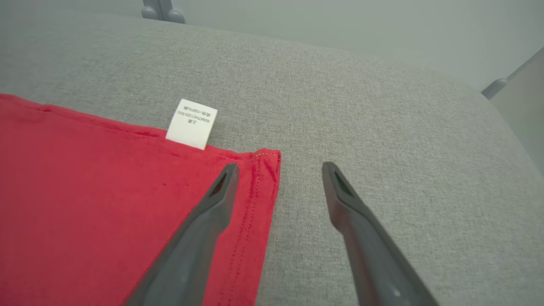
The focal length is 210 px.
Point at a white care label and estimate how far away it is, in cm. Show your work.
Position in the image: (191, 123)
Opposite edges: (184, 144), (198, 103)
Span in pixels = sqrt((198 - 184)**2 + (144 - 103)**2) = 43 px
Actual span ~ 3.0 cm
Distance = focal length * actual span / span in pixels = 210 * 3.0 / 43 = 14.7 cm
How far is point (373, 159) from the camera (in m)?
0.178
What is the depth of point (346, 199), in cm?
8.2
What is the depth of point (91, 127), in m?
0.146
